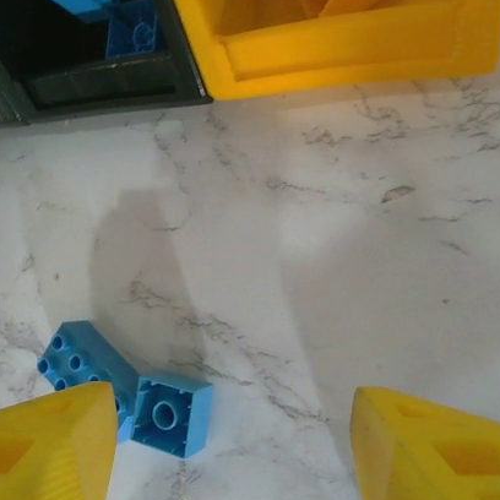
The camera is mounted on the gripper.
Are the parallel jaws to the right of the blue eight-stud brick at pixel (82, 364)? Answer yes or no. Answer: yes
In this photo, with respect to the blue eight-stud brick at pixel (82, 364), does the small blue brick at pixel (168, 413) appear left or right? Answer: right
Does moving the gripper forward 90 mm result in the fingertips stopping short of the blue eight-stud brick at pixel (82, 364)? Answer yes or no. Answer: yes
